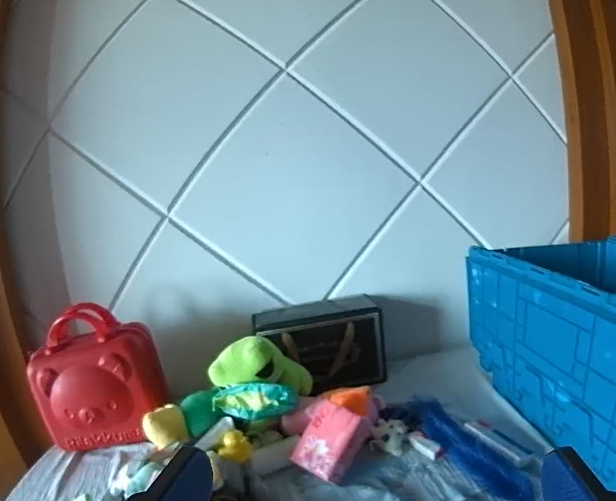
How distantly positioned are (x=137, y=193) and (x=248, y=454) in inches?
24.71

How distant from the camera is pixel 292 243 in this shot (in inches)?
36.83

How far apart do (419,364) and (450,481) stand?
424 mm

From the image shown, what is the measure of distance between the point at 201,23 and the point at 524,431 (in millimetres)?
1120

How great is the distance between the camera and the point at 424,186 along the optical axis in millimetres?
950

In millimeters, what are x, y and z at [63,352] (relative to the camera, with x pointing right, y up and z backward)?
(-502, -172, -682)

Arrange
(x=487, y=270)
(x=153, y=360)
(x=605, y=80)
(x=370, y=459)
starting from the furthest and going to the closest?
(x=605, y=80) → (x=153, y=360) → (x=487, y=270) → (x=370, y=459)

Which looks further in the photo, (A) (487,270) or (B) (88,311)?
(B) (88,311)

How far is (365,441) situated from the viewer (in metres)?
0.64

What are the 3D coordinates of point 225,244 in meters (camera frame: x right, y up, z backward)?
(-0.191, 0.018, -0.917)

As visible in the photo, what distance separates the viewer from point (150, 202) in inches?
34.79

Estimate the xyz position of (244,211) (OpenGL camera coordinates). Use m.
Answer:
(-0.146, 0.091, -0.912)

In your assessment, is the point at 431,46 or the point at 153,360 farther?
the point at 431,46

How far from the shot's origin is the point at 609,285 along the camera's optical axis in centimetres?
74.0

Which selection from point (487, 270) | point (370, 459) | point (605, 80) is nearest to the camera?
point (370, 459)

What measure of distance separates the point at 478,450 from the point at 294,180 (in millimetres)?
678

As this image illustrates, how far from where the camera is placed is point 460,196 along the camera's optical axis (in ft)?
3.16

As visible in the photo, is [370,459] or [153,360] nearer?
[370,459]

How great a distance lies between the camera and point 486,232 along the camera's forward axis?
0.98 metres

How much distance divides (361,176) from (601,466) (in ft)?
2.53

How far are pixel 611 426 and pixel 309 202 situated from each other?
753mm

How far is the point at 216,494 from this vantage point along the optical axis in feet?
1.62

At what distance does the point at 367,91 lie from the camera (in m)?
0.91
